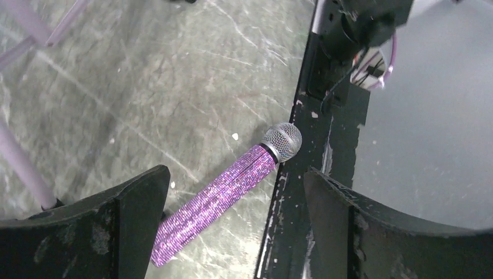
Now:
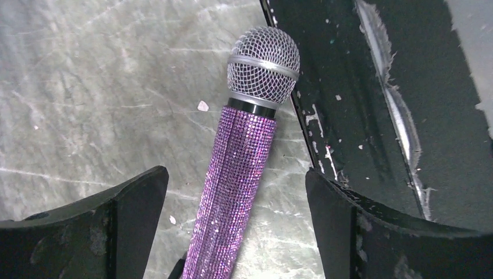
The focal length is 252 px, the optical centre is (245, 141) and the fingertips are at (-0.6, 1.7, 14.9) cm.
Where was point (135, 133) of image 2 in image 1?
[186, 121]
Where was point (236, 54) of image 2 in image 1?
[280, 128]
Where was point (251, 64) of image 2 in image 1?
[284, 137]
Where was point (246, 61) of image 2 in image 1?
[283, 134]
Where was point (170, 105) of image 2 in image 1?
[218, 123]
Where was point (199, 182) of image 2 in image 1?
[206, 173]
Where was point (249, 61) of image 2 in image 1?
[284, 135]
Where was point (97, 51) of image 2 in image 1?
[196, 66]
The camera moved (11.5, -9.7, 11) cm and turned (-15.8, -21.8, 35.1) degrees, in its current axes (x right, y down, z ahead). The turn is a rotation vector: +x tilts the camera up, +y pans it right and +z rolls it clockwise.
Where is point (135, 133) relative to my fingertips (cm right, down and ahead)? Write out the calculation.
In image 1: (186, 121)
Lens distortion: small
Without the rotation = (186, 121) rotated by (15.8, 21.8, -35.1) degrees = (255, 63)
Parallax in x = 255 - 135 = 120 px
Pixels from centre = 255 - 245 = 10 px
Depth = (focal length · move right - pixels from centre · move ahead) / parallax = (252 · 11.5 - 10 · 11) / 120 = (2898 - 110) / 120 = 2788 / 120 = 23.2 cm
Right of the camera ≈ -10.3 cm
Down from the camera ≈ -0.7 cm
From the fingertips = (right, down, depth) - fingertips = (-10.3, -0.7, 23.2) - (-0.6, 1.7, 14.9) = (-9.7, -2.4, 8.3) cm
Is that point where the fingertips would close? no
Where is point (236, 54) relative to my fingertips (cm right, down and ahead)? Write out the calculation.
In image 1: (280, 128)
Lens distortion: small
Without the rotation = (280, 128) rotated by (15.8, 21.8, -35.1) degrees = (347, -2)
Parallax in x = 347 - 236 = 111 px
Pixels from centre = 347 - 245 = 102 px
Depth = (focal length · move right - pixels from centre · move ahead) / parallax = (252 · 11.5 - 102 · 11) / 111 = (2898 - 1122) / 111 = 1776 / 111 = 16.0 cm
Right of the camera = (x - centre x) · depth / focal length = (236 - 245) · 16.0 / 252 = -0.6 cm
Down from the camera = (y - centre y) · depth / focal length = (54 - 141) · 16.0 / 252 = -5.5 cm
From the fingertips = (right, down, depth) - fingertips = (-0.6, -5.5, 16.0) - (-0.6, 1.7, 14.9) = (0.0, -7.2, 1.1) cm
Is that point where the fingertips would close? no
